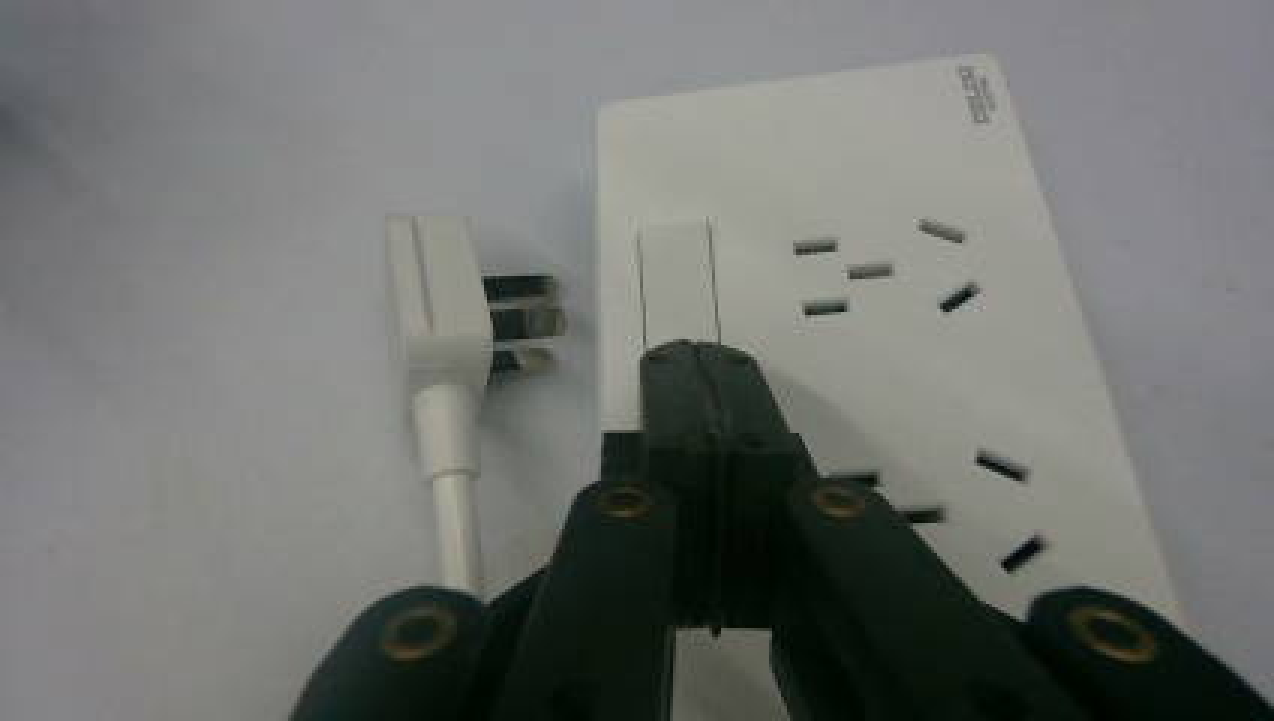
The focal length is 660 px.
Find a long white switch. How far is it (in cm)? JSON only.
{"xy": [677, 277], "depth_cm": 12.3}
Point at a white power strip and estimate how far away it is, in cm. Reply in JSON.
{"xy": [839, 301], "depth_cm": 11.8}
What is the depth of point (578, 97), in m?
0.176
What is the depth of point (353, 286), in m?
0.165
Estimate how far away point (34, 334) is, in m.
0.174
